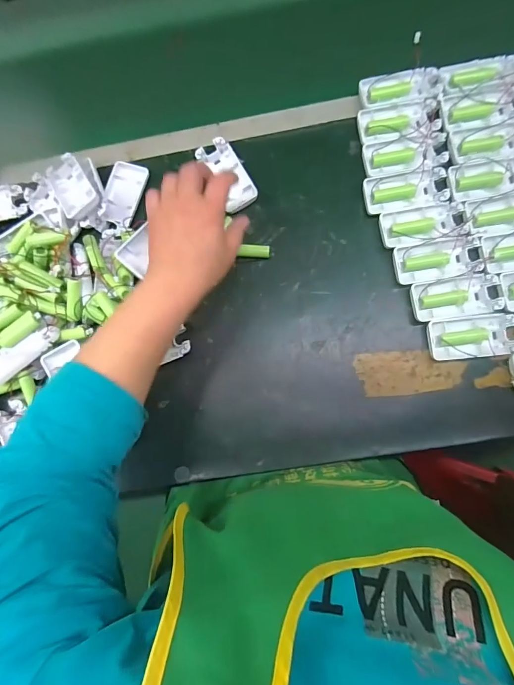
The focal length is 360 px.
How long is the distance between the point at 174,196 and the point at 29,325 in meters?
0.226

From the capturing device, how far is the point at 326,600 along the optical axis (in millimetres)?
224

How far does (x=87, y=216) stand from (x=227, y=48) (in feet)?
1.119

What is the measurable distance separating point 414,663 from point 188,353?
333 mm

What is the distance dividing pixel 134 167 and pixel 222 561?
44.9 centimetres

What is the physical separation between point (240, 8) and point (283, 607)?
710 millimetres

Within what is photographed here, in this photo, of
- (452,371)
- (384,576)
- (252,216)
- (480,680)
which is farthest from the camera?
(252,216)

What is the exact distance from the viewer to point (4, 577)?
0.217 metres

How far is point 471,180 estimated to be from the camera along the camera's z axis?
17.11 inches

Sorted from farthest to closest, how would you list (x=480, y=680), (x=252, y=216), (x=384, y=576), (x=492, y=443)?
(x=492, y=443) → (x=252, y=216) → (x=384, y=576) → (x=480, y=680)

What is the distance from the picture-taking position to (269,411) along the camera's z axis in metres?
0.418

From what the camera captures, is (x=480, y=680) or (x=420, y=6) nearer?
(x=480, y=680)

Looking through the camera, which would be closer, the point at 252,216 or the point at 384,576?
the point at 384,576

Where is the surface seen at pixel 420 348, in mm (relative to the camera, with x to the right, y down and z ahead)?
(190, 7, 416)

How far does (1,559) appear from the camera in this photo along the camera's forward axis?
22.3 centimetres

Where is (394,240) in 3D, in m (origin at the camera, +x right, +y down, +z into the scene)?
(0.162, -0.120, 0.422)

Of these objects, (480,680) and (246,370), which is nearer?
(480,680)

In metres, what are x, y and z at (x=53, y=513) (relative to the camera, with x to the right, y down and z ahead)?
(-0.144, 0.121, 0.253)

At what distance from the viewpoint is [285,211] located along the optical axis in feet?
1.461

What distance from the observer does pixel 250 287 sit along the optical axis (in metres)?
0.439

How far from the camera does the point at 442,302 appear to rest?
40.5 cm

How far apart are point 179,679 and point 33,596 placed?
4.20 inches

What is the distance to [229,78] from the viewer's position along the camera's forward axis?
54.7cm
